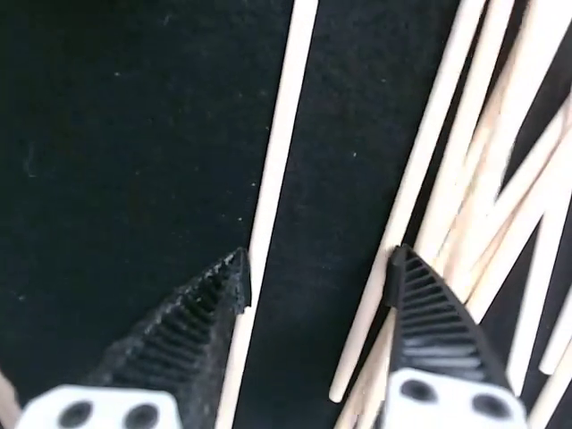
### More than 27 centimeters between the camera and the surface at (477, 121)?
nope

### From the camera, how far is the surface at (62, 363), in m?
It's about 0.129 meters away.

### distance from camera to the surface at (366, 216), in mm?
The surface at (366, 216) sits about 125 millimeters away.

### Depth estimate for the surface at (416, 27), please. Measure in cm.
The surface at (416, 27) sits about 11.0 centimeters away.

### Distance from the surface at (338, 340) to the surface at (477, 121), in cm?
8.2 centimeters

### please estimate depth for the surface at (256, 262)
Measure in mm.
126 millimeters or so.

